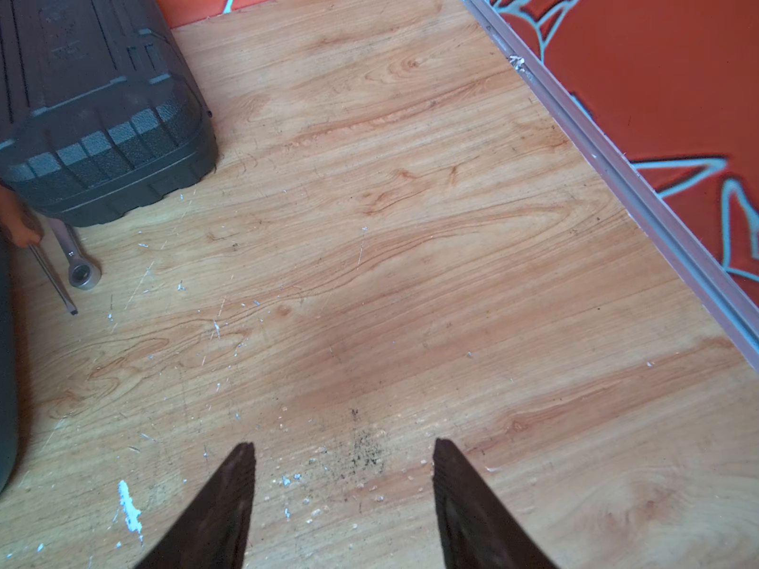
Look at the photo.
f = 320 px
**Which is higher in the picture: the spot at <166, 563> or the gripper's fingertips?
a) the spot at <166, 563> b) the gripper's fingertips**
b

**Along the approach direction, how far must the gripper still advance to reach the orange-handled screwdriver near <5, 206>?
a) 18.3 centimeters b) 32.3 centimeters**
a

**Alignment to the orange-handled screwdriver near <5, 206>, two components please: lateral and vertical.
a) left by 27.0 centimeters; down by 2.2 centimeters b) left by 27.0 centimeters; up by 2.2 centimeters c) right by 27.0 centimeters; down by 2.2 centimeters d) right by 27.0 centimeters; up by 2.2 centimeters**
b

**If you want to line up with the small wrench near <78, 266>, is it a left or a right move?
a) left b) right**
a

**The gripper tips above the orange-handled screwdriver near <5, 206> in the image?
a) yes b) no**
b

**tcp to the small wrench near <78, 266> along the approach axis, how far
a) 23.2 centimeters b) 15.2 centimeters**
b

